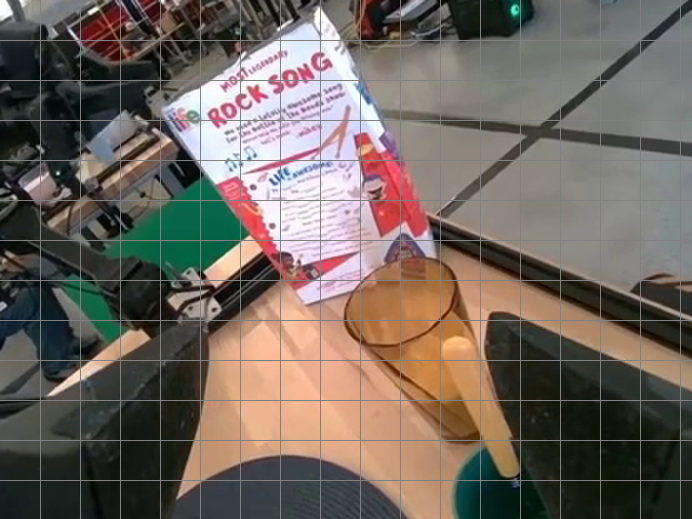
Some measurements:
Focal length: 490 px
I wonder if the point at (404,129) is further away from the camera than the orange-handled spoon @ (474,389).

yes

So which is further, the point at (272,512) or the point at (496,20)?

the point at (496,20)

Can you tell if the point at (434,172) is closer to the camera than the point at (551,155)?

no

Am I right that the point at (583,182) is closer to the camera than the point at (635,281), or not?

no

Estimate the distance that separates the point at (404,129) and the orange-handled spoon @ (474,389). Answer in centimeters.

approximately 282 cm

